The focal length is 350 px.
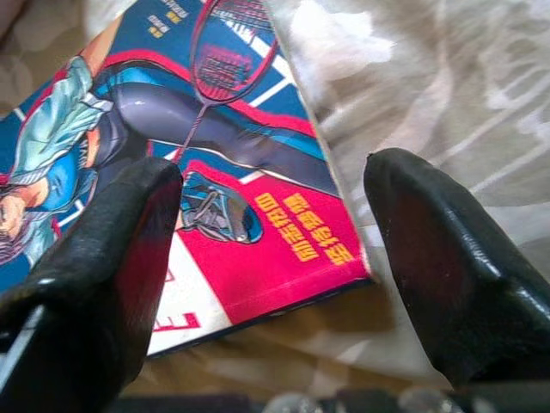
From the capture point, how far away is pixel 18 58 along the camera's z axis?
212 mm

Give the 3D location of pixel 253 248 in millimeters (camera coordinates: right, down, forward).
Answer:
(-6, 15, 113)

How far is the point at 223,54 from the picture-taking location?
0.440 ft

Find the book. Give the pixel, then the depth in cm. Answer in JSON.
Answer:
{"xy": [232, 163], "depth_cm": 12.3}

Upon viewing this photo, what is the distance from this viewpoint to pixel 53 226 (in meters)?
0.162

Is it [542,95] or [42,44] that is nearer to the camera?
[542,95]

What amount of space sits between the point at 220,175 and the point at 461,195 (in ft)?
0.265

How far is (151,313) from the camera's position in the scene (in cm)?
7.6

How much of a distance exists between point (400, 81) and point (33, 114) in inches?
7.08

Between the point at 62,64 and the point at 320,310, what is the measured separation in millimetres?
193

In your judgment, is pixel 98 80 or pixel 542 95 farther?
pixel 98 80

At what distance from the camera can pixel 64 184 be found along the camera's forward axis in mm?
163

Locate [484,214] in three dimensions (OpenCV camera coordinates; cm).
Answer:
(3.9, 0.3, 6.4)

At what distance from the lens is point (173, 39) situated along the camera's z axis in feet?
0.480

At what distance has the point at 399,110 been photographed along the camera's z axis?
4.51 inches

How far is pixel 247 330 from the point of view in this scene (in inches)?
4.70
